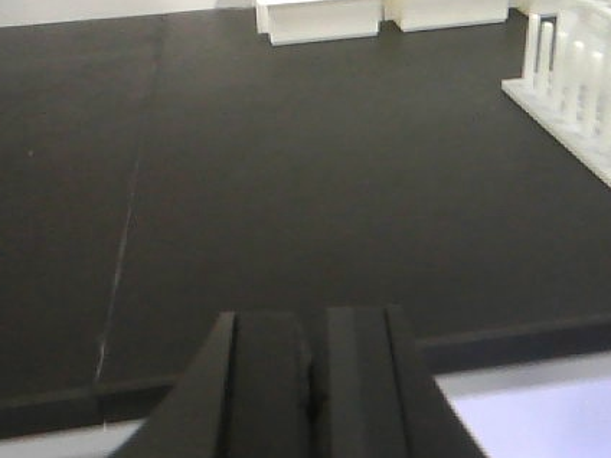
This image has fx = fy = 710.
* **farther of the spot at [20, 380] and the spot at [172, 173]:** spot at [172, 173]
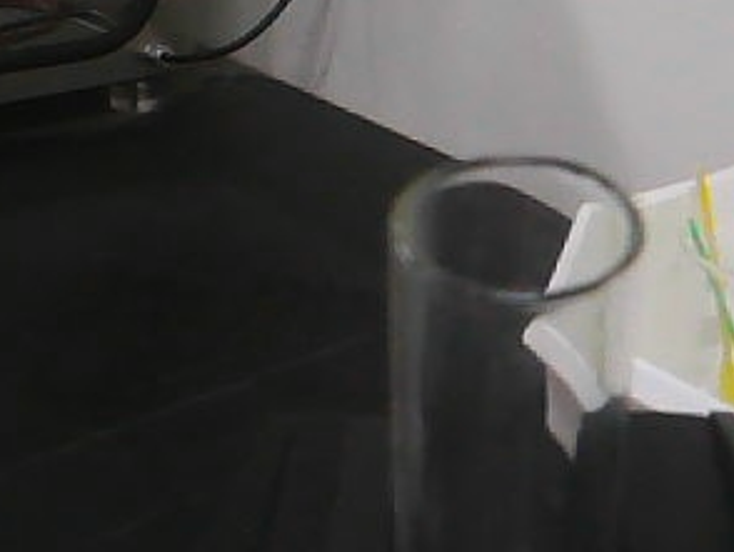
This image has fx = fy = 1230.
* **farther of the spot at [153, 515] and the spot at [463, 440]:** spot at [153, 515]
